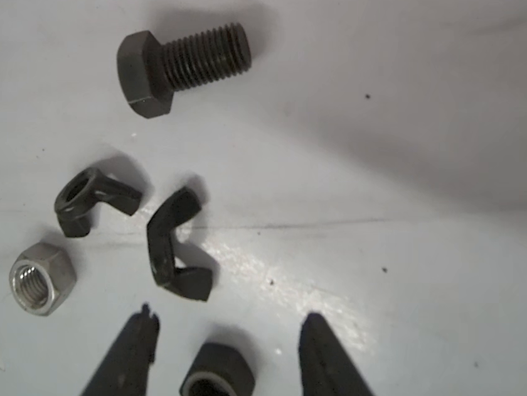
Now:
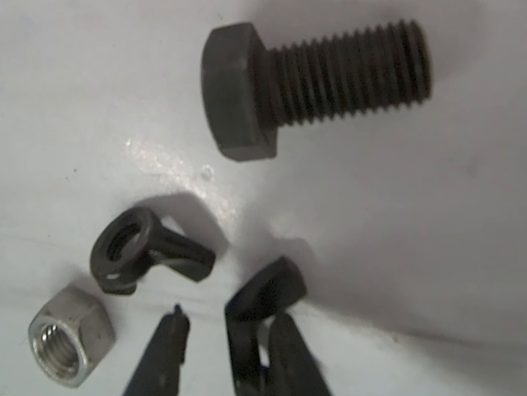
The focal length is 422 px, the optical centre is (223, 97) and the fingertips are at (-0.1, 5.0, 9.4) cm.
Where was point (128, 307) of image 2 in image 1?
[85, 249]
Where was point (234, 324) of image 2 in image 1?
[155, 236]
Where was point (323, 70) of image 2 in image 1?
[187, 56]
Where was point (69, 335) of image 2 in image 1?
[42, 272]
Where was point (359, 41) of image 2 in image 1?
[207, 36]
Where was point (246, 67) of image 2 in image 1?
[140, 54]
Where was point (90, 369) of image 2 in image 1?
[57, 302]
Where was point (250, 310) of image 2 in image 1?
[161, 221]
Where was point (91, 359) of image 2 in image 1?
[58, 291]
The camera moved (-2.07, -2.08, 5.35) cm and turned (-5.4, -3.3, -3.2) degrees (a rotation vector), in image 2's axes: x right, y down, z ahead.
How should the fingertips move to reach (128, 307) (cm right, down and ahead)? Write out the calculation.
Same point in image 1: (85, 249)
Lens distortion: small
Corrected for the turn = (85, 249) rotated by (5.4, 3.3, 3.2) degrees = (108, 196)
Disparity in y = 196 - 307 = -111 px
Pixels from centre = 196 - 97 = 99 px
Depth = (focal length × move down - pixels from centre × move ahead) / disparity = (422 × (-2.08) - 99 × 5.35) / (-111) = (-877.76 - 529.65) / (-111) = -1407.41 / (-111) = 12.7 cm
Right of the camera ≈ -2.8 cm
Down from the camera ≈ 5.9 cm
From the fingertips = (right, down, depth) - fingertips = (-2.8, 5.9, 12.7) - (-0.1, 5.0, 9.4) = (-2.7, 0.9, 3.3) cm
Between the fingers? no
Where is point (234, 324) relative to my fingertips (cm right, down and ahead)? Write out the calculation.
Same point in image 1: (155, 236)
Lens distortion: small
Corrected for the turn = (155, 236) rotated by (5.4, 3.3, 3.2) degrees = (175, 189)
Disparity in y = 189 - 324 = -135 px
Pixels from centre = 189 - 97 = 92 px
Depth = (focal length × move down - pixels from centre × move ahead) / disparity = (422 × (-2.08) - 92 × 5.35) / (-135) = (-877.76 - 492.2) / (-135) = -1369.96 / (-135) = 10.1 cm
Right of the camera ≈ 0.3 cm
Down from the camera ≈ 5.1 cm
From the fingertips = (right, down, depth) - fingertips = (0.3, 5.1, 10.1) - (-0.1, 5.0, 9.4) = (0.4, 0.1, 0.7) cm
Between the fingers? maybe
